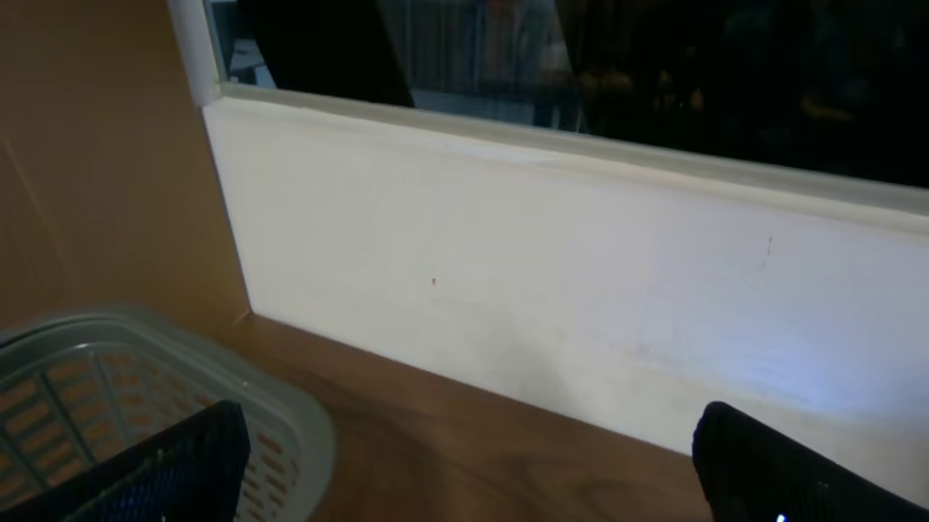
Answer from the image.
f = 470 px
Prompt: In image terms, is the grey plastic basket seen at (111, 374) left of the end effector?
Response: Yes

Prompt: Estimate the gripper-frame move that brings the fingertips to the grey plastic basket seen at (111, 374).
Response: 306 mm left / 191 mm down / 244 mm forward

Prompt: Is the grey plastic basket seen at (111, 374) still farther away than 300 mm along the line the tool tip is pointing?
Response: No

